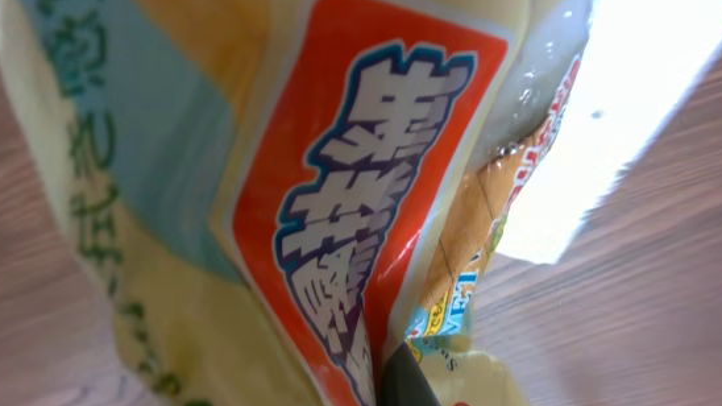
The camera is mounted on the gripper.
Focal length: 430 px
Query: how far the point at x=601, y=125 from the point at x=680, y=208
Use inches.
Result: Estimated: 2.6 inches.
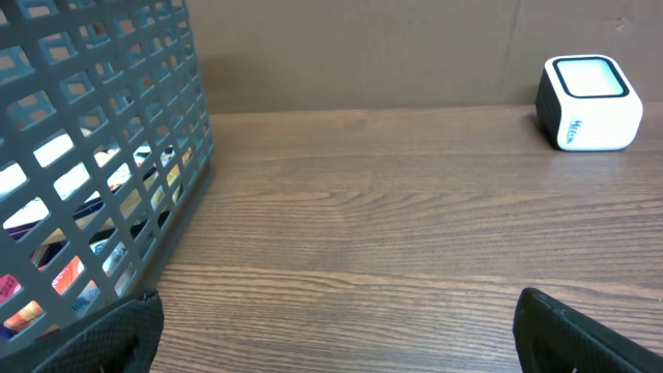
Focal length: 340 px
Query: how far the point at x=573, y=27 from the point at x=361, y=82
Use inches.
Result: Estimated: 13.1 inches.
